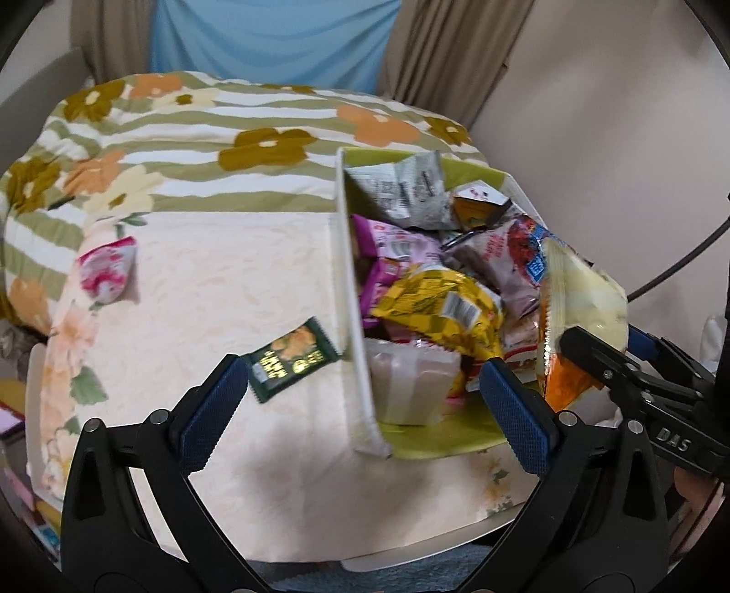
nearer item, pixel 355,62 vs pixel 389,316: Pixel 389,316.
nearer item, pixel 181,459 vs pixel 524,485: Pixel 181,459.
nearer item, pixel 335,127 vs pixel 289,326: Pixel 289,326.
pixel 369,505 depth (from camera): 21.0 cm.
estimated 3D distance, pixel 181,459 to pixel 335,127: 92.5 cm.
